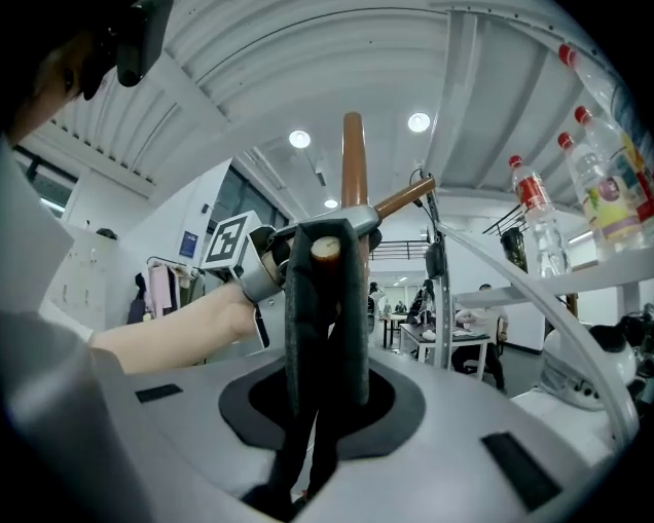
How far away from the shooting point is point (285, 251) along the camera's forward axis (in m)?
0.146

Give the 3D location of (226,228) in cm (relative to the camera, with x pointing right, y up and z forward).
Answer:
(-11.8, 3.9, 16.2)

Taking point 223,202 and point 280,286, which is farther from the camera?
point 223,202

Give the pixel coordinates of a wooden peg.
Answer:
[324,247]

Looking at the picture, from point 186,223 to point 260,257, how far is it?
11.107 feet

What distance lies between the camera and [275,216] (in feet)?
18.294

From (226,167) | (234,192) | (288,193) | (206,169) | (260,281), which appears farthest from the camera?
(288,193)

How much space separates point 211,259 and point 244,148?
1528mm

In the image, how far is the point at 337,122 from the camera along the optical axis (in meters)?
0.921

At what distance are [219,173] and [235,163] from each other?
973 millimetres

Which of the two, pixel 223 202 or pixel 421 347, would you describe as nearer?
pixel 421 347

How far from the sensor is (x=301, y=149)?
368.6 centimetres

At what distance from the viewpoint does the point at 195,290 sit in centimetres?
207.2

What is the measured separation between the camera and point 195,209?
240.7 centimetres

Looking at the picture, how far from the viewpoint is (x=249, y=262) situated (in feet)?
0.439

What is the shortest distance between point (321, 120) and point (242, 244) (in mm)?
1288

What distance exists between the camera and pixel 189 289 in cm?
199.3

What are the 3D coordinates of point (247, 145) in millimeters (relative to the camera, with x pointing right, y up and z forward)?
(-697, 1025, 1088)
